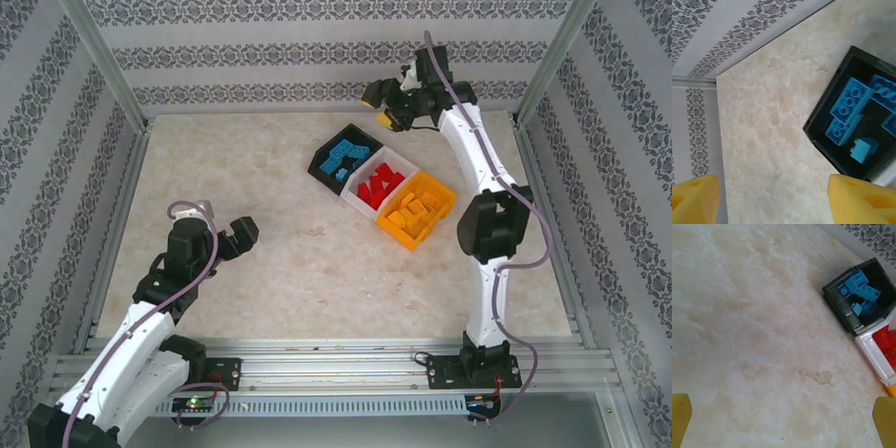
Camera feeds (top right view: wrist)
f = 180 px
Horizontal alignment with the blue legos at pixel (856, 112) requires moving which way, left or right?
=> right
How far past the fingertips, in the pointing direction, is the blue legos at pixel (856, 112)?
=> 17.1cm
